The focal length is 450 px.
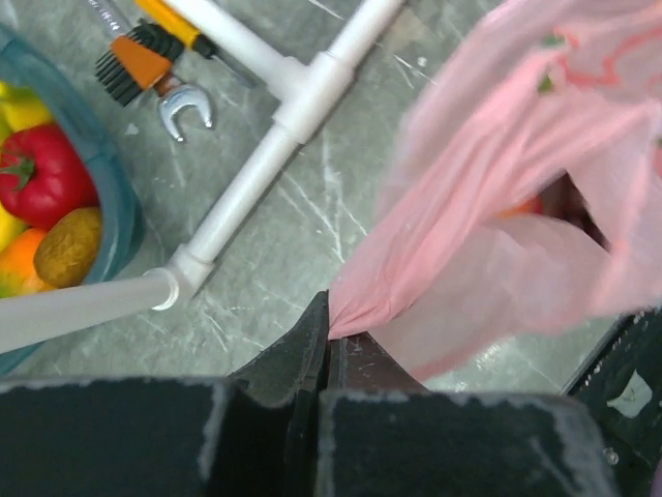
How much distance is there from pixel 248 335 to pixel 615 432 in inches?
12.55

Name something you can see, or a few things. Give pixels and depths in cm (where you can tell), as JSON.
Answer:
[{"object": "bag", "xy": [539, 207]}, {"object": "wrench", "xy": [182, 104], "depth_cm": 38.9}]

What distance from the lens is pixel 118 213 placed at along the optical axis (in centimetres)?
32.2

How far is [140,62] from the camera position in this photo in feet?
1.248

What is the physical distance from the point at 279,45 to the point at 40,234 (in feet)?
0.811

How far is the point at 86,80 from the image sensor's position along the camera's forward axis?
408 millimetres

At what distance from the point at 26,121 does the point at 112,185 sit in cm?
11.2

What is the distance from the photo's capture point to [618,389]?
34.9 cm

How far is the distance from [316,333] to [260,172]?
0.276 metres

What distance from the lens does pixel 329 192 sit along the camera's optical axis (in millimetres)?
380

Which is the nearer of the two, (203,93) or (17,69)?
(17,69)

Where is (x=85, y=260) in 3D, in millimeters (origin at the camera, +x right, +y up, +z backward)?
(-178, -9, -333)

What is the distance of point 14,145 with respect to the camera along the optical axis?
1.143ft

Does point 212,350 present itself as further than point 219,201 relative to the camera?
Yes

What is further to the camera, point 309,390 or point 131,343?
point 131,343

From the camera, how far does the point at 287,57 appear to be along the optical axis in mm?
358

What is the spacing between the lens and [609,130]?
0.410 feet

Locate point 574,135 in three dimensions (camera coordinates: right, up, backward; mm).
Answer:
(72, 33, -127)
